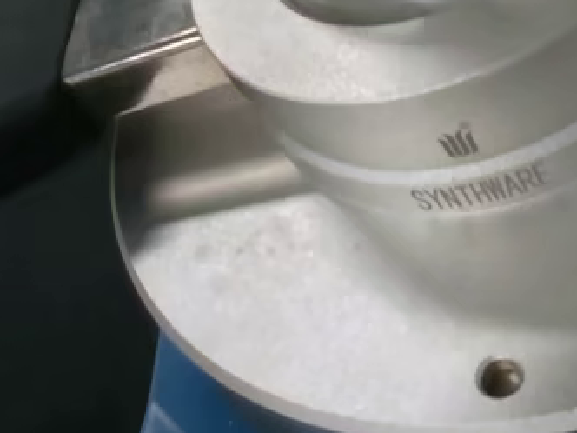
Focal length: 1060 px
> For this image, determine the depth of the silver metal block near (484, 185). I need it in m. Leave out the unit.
0.145
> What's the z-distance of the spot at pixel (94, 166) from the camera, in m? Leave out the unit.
0.342
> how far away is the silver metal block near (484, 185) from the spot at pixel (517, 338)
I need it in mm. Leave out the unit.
21
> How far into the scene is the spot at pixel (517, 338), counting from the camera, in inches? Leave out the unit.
5.4
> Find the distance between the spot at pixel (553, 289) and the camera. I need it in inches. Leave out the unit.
5.5
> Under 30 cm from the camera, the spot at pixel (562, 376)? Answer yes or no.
Yes
